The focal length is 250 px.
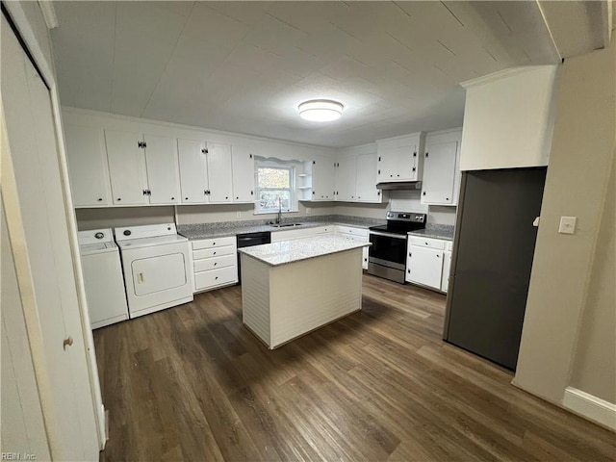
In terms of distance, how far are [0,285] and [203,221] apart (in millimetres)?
3702

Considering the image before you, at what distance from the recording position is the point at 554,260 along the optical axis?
1.73 meters

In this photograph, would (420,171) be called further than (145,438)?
Yes

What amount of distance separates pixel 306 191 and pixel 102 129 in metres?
3.28

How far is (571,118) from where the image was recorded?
5.24ft

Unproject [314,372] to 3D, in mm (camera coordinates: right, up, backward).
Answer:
(52, -1179, -2086)

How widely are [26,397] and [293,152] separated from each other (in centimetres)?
452

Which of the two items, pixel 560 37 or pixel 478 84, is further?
pixel 478 84

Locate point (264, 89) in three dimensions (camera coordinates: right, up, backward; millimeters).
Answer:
(-386, 1252, -2215)

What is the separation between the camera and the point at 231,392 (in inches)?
73.8

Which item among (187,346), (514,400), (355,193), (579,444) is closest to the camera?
(579,444)

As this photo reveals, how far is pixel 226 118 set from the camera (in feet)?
10.3

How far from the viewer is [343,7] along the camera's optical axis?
1.26 meters

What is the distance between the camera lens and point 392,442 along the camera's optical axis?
59.8 inches

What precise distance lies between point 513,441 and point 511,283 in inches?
42.7

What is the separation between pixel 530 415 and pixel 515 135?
200 centimetres

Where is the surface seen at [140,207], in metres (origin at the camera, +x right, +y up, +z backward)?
(-2.33, 0.33, -3.49)

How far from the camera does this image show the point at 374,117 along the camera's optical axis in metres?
3.07

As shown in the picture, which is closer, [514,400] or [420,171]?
[514,400]

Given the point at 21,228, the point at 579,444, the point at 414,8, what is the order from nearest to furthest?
the point at 21,228, the point at 414,8, the point at 579,444

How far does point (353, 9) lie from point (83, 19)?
4.69 feet

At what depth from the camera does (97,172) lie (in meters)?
2.95

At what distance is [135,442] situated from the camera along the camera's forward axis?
1512mm
